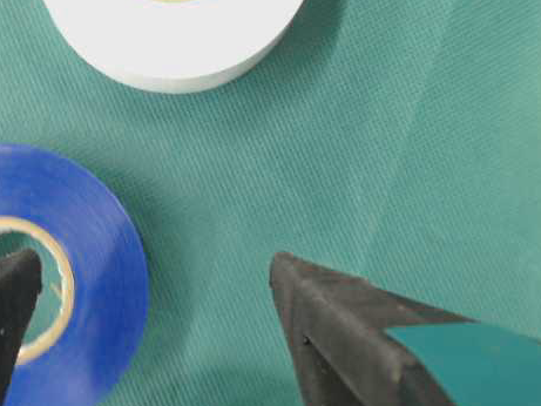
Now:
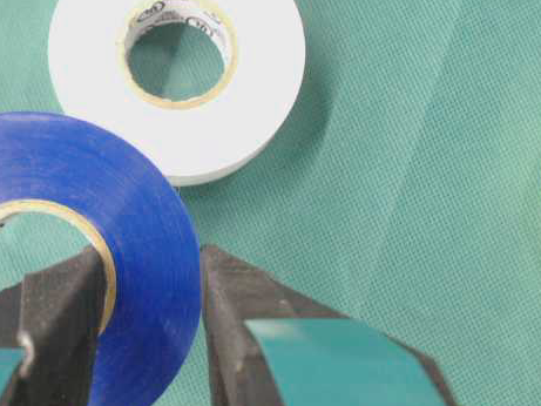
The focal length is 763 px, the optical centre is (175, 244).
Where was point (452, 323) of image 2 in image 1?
[473, 248]
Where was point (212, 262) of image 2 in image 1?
moved
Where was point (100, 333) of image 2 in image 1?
moved
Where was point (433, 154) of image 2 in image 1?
[457, 61]
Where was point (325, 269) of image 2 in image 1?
[336, 187]
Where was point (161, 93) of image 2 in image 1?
out of view
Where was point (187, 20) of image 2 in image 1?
out of view
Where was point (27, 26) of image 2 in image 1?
out of view
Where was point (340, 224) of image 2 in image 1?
[354, 138]
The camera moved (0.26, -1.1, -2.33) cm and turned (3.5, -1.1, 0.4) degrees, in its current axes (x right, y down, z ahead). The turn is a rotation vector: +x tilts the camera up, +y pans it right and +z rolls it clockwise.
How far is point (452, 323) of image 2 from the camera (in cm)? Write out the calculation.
Match in image 1: (473, 248)
Lens distortion: small
Corrected for the turn = (473, 248) rotated by (-3.5, 1.1, -0.4) degrees = (491, 293)
Parallax in x = 491 - 452 = 39 px
Pixels from centre = 491 - 175 = 316 px
Depth = (focal length · move right - pixels from centre · move ahead) / parallax = (763 · 0.26 - 316 · (-2.33)) / 39 = (198.38 - (-736.28)) / 39 = 934.66 / 39 = 24.0 cm
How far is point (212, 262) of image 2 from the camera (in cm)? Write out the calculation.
Match in image 1: it moved, so can't triangulate
Depth by eye ≈ 13.9 cm
